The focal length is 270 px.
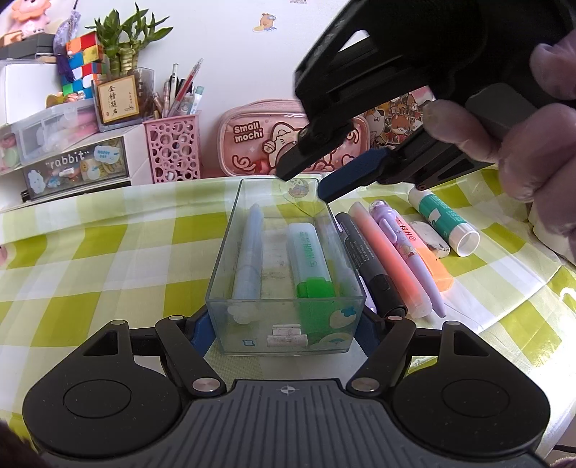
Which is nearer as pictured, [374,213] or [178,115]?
[374,213]

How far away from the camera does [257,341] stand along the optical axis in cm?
12.3

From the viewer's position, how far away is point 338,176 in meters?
0.167

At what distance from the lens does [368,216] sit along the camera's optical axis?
236mm

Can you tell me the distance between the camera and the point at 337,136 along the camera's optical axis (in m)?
0.121

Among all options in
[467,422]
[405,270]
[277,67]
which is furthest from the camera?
[277,67]

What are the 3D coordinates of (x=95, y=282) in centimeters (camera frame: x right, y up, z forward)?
(-16.2, -3.2, 18.3)

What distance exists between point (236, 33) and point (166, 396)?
45.0cm

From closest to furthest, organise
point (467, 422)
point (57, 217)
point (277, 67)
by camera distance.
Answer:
point (467, 422) < point (57, 217) < point (277, 67)

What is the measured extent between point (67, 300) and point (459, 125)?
27.0 centimetres

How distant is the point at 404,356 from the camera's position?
0.237 ft

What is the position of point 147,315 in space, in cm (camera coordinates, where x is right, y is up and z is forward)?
(-9.6, -4.9, 16.1)

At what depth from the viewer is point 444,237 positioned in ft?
0.770

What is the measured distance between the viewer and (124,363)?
0.063 metres

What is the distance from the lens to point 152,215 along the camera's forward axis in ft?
0.877

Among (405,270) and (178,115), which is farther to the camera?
(178,115)

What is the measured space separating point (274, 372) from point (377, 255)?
11.6cm

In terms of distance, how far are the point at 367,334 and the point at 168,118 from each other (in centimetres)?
33.9

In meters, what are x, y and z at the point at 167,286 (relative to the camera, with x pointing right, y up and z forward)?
(-0.091, -0.032, 0.186)

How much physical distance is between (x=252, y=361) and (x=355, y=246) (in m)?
0.115

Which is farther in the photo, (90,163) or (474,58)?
(90,163)

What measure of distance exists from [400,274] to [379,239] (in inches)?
1.72

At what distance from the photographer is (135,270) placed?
0.199m
